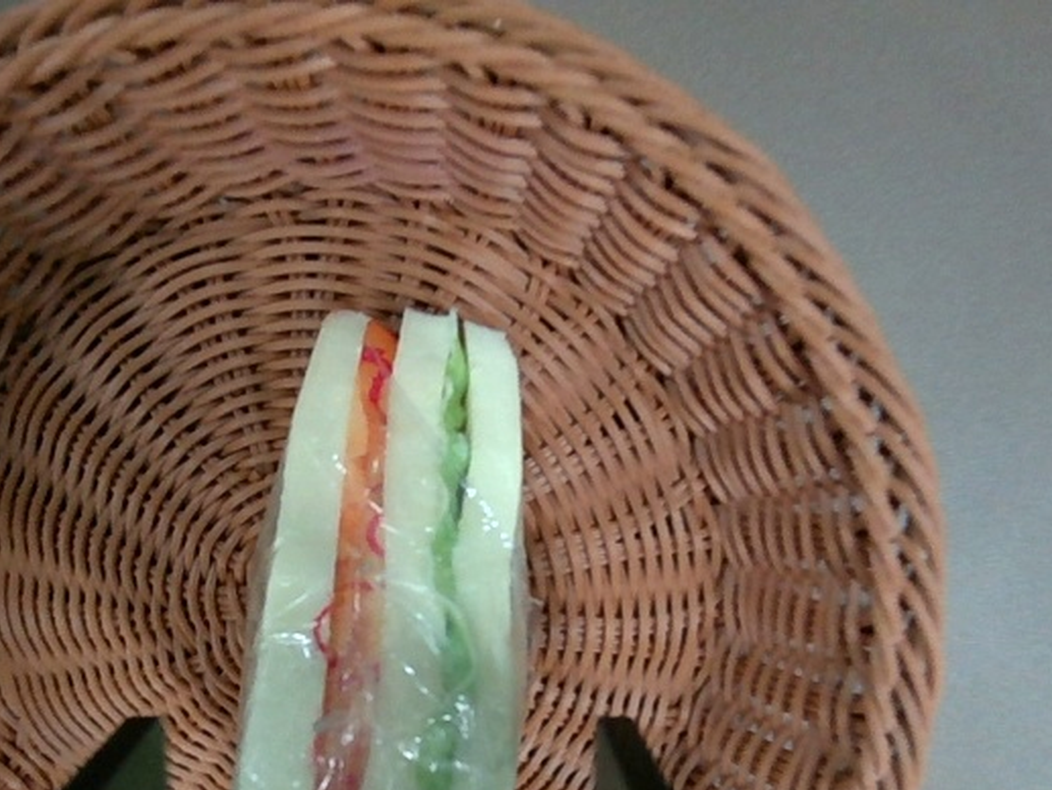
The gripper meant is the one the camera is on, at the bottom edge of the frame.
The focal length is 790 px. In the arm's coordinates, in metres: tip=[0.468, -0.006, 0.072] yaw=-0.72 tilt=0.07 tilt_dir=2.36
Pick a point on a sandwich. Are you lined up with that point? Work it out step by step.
Sandwich: at (393, 672)
Going straight down, the gripper lands at: (398, 752)
Error right in the picture ~ 0.001 m
Error up in the picture ~ 0.021 m
Picture right, in the arm's axes = (cos(yaw), sin(yaw)) = (cos(-0.72), sin(-0.72)) = (0.752, -0.659)
Picture up, in the arm's axes = (-sin(yaw), cos(yaw)) = (0.659, 0.752)
Move = error right * picture right + error up * picture up = 0.001 * (0.752, -0.659) + 0.021 * (0.659, 0.752) = (0.015, 0.015) m
New position = tip + move = (0.468, -0.006) + (0.015, 0.015) = (0.483, 0.009) m
Distance to move = sqrt(0.015**2 + 0.015**2) = 0.021 m
Lined up (within 0.02 m)? 0.021 >= 0.02, so no
